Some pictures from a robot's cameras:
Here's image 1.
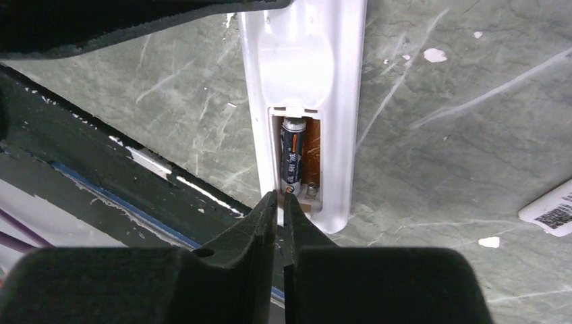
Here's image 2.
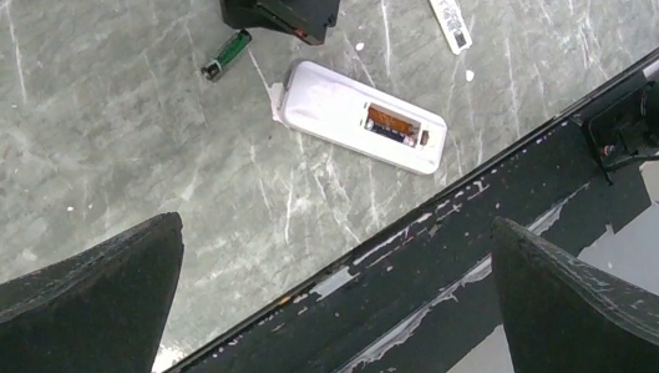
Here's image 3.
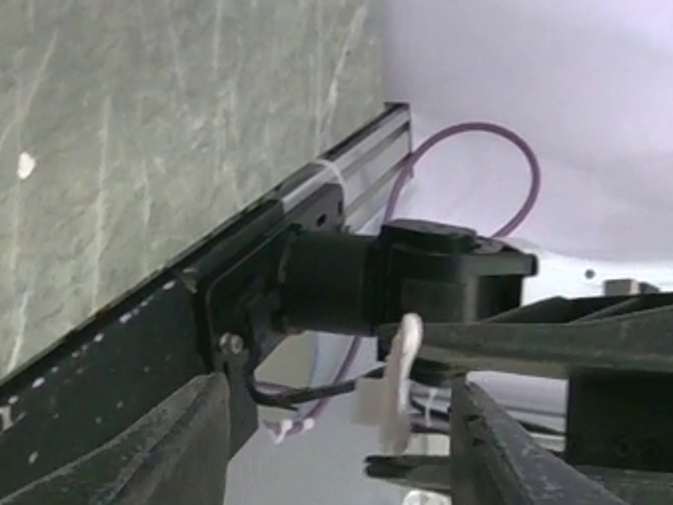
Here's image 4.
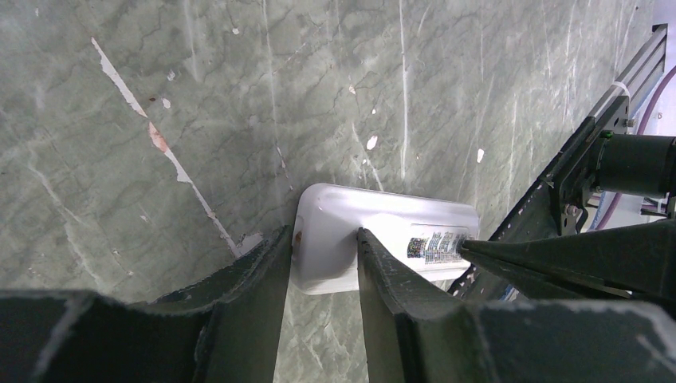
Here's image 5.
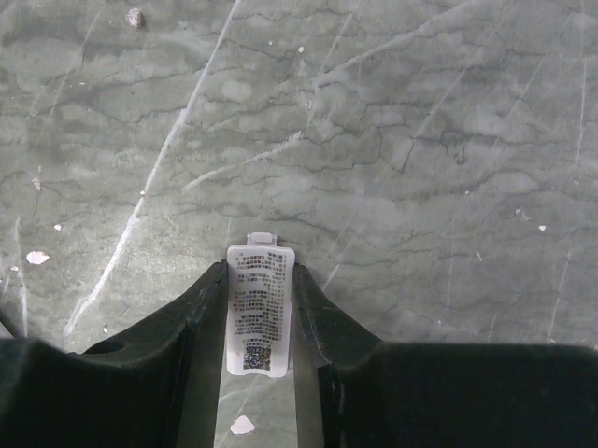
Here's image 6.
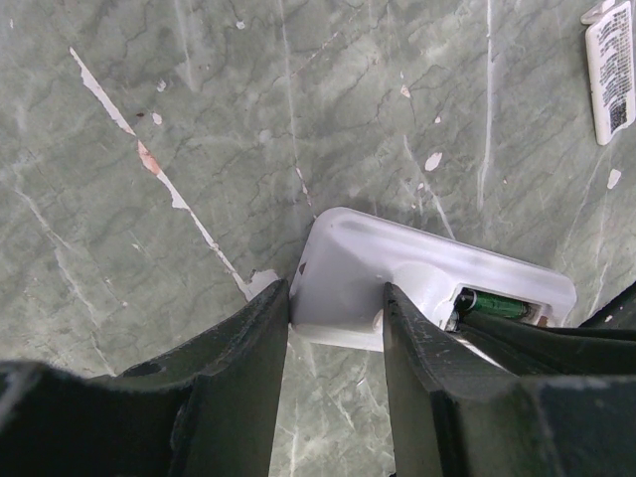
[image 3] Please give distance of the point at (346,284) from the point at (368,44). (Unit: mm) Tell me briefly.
Estimated: 255 mm.

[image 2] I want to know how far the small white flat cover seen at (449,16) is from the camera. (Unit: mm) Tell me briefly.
Maybe 445 mm.

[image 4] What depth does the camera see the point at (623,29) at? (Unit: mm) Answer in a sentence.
It's 383 mm away.

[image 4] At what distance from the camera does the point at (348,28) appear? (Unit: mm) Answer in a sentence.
That's 154 mm.

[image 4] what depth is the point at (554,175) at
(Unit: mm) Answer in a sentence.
Its depth is about 330 mm.

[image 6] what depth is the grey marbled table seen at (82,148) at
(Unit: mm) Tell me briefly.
Somewhere near 124 mm.

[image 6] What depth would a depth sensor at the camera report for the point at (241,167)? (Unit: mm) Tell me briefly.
Somewhere near 139 mm.

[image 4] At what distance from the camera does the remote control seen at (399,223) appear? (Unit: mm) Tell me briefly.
Roughly 168 mm from the viewpoint.

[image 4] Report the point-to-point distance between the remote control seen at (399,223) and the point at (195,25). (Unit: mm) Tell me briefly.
Best guess: 118 mm.

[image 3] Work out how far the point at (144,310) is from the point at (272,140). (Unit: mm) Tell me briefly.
161 mm or so.

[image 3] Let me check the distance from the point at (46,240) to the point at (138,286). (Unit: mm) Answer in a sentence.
I get 76 mm.

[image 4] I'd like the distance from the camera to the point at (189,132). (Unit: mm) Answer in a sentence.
The point at (189,132) sits about 120 mm away.

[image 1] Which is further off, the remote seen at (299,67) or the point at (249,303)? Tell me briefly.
Probably the remote seen at (299,67).

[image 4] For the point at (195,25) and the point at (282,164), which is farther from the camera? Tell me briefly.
the point at (282,164)

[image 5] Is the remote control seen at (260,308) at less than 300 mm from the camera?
yes

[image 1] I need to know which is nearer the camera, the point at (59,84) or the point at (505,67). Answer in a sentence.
That would be the point at (505,67).

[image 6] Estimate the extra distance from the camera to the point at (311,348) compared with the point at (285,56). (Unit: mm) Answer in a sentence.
My estimate is 38 mm.

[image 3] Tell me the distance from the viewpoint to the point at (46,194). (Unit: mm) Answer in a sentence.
It's roughly 345 mm from the lens.

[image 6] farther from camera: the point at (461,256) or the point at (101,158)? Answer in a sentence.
That's the point at (461,256).

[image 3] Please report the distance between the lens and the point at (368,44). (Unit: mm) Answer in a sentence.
I'd estimate 682 mm.

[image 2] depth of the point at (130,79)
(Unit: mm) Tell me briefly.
Approximately 350 mm.

